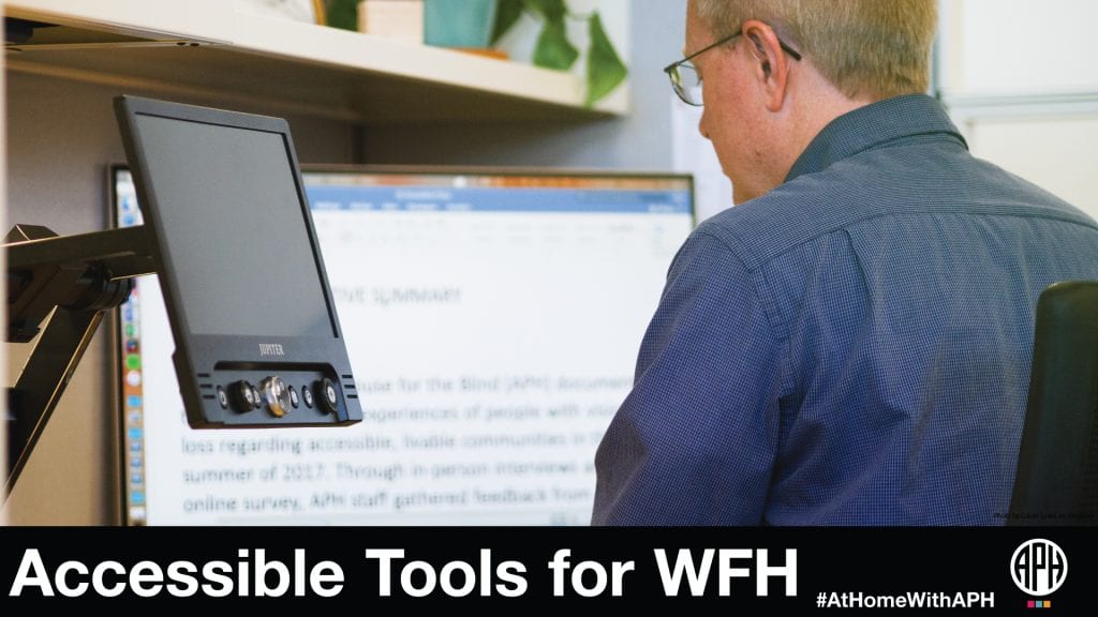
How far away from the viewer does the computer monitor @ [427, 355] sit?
1.93 m
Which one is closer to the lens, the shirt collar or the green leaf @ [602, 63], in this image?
the shirt collar
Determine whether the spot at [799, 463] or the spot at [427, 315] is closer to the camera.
the spot at [799, 463]
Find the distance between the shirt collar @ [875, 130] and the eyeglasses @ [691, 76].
0.49 m
